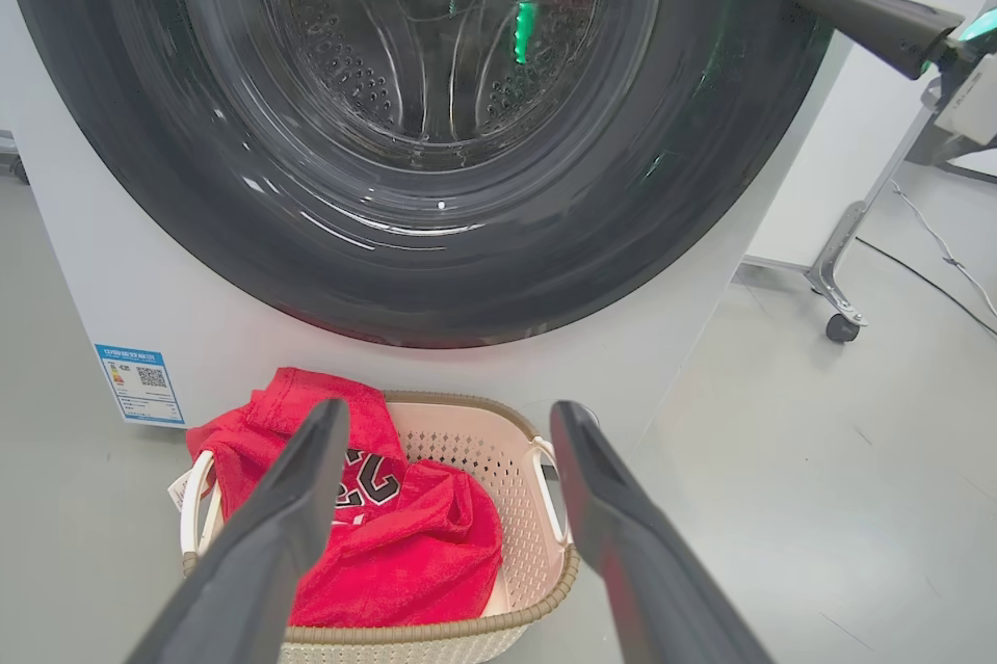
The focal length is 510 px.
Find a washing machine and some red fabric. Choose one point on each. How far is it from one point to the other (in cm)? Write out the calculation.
Washing machine: at (404, 178), depth ≈ 41.6 cm
Red fabric: at (404, 570), depth ≈ 43.4 cm
Gap in the image plane ≈ 33.1 cm
Depth gap = 43.4 - 41.6 = 1.8 cm
Distance = √(gap in the image plane² + depth gap²) = √(33.1² + 1.8²) = 33.1 cm
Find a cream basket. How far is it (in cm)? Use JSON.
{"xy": [470, 432], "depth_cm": 52.2}
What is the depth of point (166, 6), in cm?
32.2
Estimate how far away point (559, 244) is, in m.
0.388
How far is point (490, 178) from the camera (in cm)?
40.7
